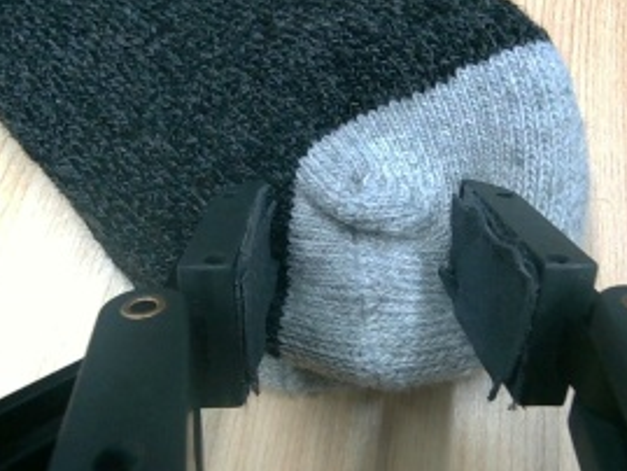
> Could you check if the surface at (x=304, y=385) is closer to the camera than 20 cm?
Yes.
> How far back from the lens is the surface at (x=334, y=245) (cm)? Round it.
Approx. 10 cm.
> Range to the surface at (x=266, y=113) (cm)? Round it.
Approx. 11 cm.
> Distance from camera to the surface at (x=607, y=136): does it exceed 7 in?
No.
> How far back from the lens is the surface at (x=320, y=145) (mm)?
Approx. 106 mm.
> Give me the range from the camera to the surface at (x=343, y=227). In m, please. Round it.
Approx. 0.10 m.
